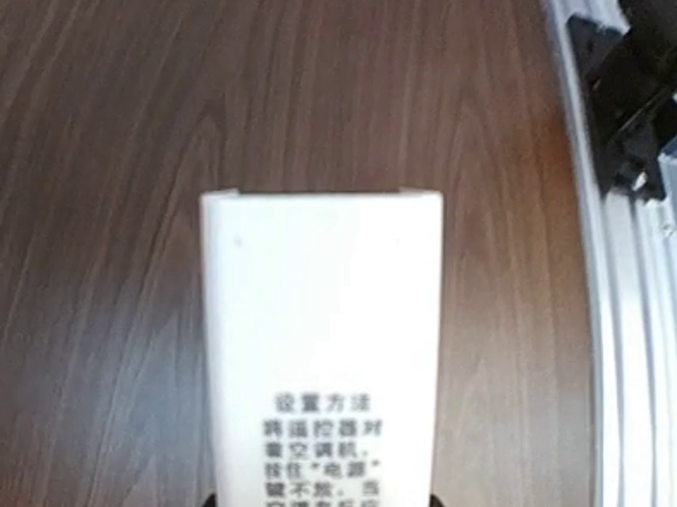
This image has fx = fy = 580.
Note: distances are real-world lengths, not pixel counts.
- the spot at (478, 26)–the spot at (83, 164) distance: 35 cm
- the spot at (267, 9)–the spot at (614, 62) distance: 29 cm
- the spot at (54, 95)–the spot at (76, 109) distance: 2 cm
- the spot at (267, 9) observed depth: 43 cm
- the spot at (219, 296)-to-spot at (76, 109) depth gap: 30 cm
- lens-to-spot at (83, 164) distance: 35 cm
